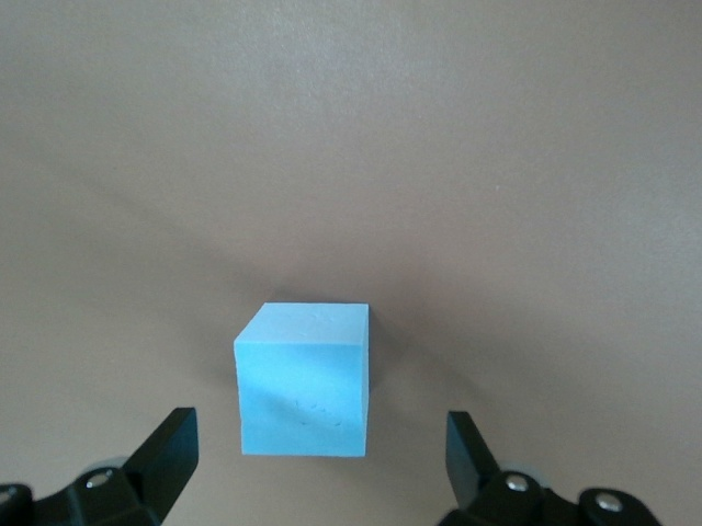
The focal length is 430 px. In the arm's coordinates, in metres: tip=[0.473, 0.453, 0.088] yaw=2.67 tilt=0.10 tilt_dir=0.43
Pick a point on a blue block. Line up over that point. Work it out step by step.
Blue block: pixel (304, 381)
Spot straight below the gripper: (333, 381)
Offset right in the image ≈ -0.013 m
Offset up in the image ≈ 0.000 m
Image right, in the arm's axes = (cos(yaw), sin(yaw)) = (cos(2.67), sin(2.67)) = (-0.891, 0.454)
Image up, in the arm's axes = (-sin(yaw), cos(yaw)) = (-0.454, -0.891)
Move = offset right · image right + offset up · image up = -0.013 · (-0.891, 0.454) + 0.000 · (-0.454, -0.891) = (0.012, -0.006) m
Goal = tip + move = (0.473, 0.453) + (0.012, -0.006) = (0.485, 0.447) m
Distance to move = √(0.012² + (-0.006)²) = 0.013 m
Lined up to begin with (within 0.02 m)? 0.013 < 0.02, so yes
